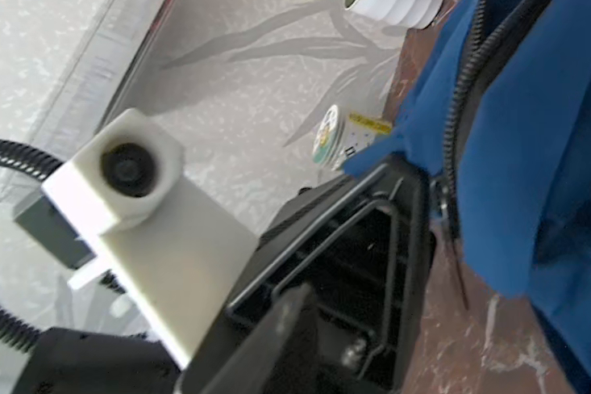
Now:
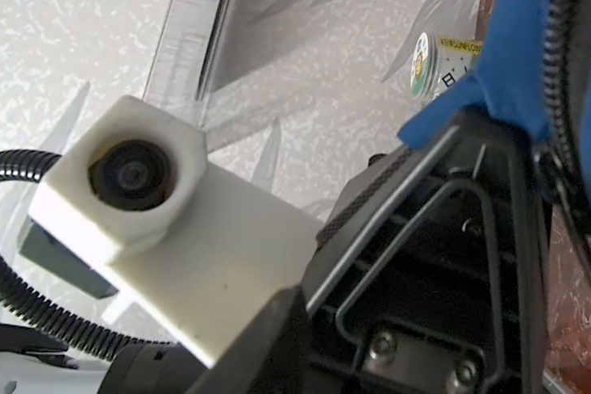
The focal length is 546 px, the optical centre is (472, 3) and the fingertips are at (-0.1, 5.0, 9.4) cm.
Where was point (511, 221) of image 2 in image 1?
[408, 233]
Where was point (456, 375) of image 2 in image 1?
[351, 348]
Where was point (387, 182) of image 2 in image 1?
[324, 201]
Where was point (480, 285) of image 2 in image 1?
[373, 285]
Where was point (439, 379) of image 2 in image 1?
[338, 350]
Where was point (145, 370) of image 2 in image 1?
[69, 348]
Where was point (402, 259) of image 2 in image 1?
[325, 258]
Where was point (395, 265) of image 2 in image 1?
[320, 261]
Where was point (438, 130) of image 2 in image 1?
[372, 165]
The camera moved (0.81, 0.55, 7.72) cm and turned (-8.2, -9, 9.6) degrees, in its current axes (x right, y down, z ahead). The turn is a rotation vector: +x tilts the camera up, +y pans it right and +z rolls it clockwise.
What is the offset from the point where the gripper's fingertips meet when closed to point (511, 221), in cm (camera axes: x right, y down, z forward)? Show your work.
Same point in image 1: (408, 233)
Lens distortion: small, but non-square pixels can throw off triangulation
Depth by eye ~ 11.5 cm
Right of the camera ~ 0.8 cm
Down from the camera ~ 4.3 cm
Offset = (right, down, depth) - fingertips = (0.8, 4.3, 11.5) - (-0.1, 5.0, 9.4) = (0.9, -0.7, 2.1) cm
Between the fingers? no
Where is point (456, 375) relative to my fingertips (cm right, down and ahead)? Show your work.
Same point in image 1: (351, 348)
Lens distortion: small
With the camera's turn undone = (351, 348) rotated by (8.2, 9, -9.6) degrees = (491, 250)
Shift in y = 250 - 375 = -125 px
Pixels from centre = 250 - 3 = 247 px
Depth = (focal length * move down - pixels from centre * move ahead) / shift = (546 * 0.55 - 247 * 7.72) / (-125) = (300.3 - 1906.84) / (-125) = -1606.54 / (-125) = 12.9 cm
Right of the camera ~ -0.4 cm
Down from the camera ~ 8.2 cm
Offset = (right, down, depth) - fingertips = (-0.4, 8.2, 12.9) - (-0.1, 5.0, 9.4) = (-0.3, 3.2, 3.5) cm
Between the fingers? no
